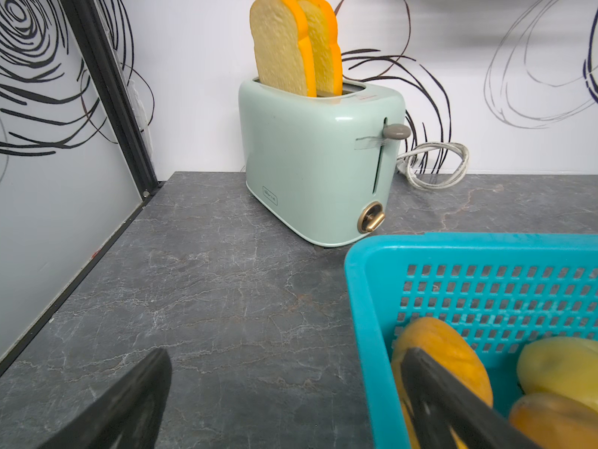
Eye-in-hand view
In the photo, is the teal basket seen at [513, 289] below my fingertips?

No.

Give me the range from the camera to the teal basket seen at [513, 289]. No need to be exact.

Around 19 cm.

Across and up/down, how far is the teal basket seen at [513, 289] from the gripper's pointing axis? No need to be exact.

Right 17 cm and down 4 cm.

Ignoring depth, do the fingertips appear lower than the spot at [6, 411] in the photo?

No.

